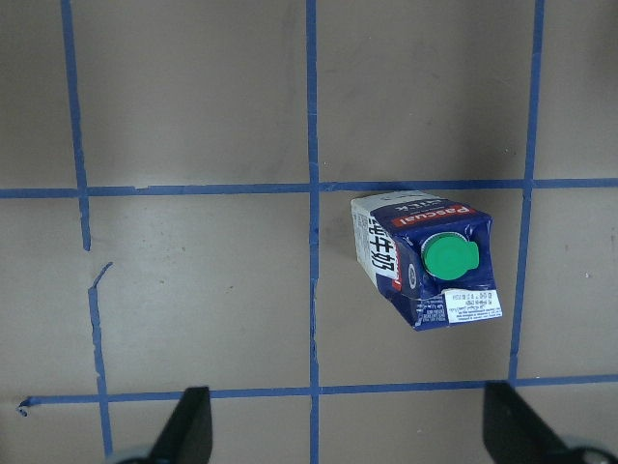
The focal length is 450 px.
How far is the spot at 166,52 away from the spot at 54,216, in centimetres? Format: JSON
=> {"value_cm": 21.0}
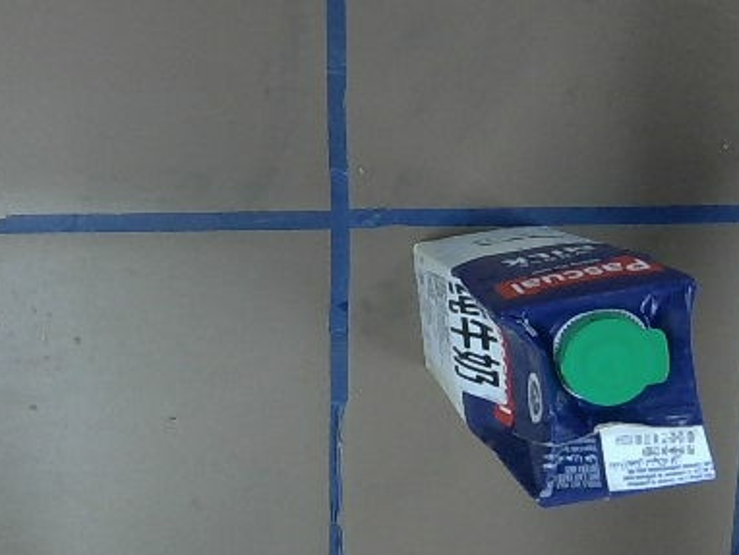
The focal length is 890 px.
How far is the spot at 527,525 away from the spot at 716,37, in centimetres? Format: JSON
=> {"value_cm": 29.1}
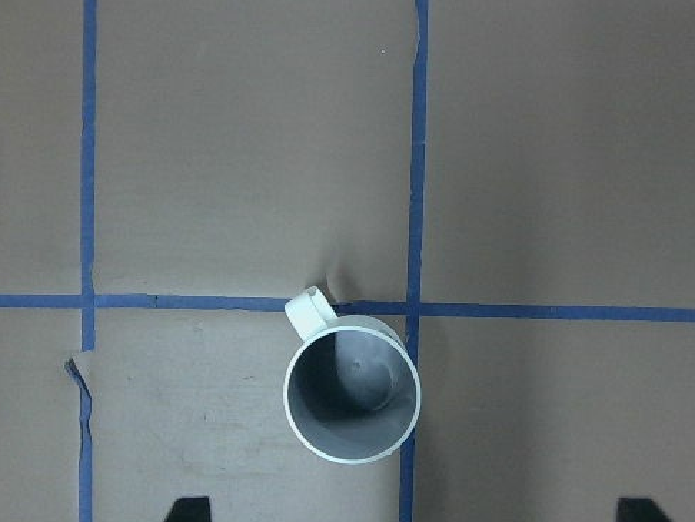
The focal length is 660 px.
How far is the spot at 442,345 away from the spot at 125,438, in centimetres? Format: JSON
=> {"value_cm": 24.7}
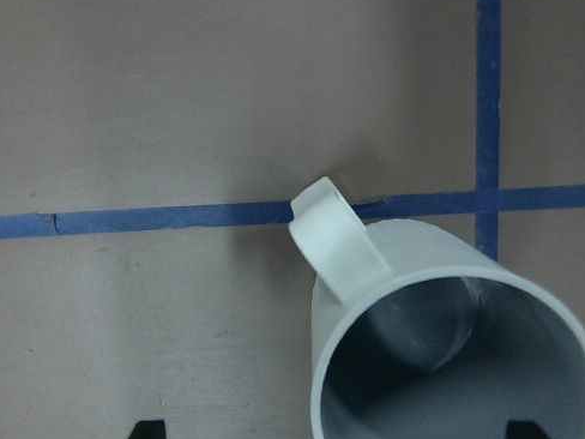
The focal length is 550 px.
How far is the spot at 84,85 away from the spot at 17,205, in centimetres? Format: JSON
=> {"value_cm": 6.0}
